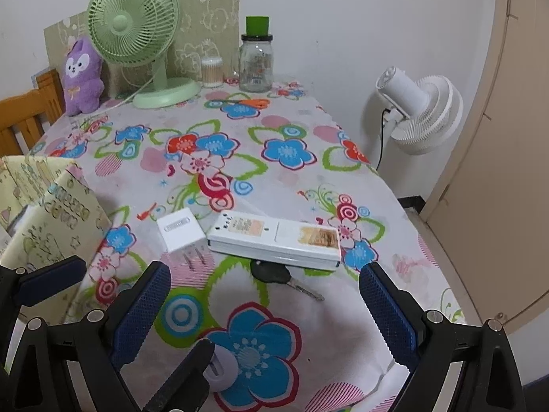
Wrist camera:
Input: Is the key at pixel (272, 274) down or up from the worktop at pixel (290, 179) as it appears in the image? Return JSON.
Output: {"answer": "down"}
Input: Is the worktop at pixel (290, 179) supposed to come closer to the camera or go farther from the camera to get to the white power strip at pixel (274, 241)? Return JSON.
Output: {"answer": "closer"}
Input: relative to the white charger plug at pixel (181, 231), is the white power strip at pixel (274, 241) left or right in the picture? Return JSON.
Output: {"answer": "right"}
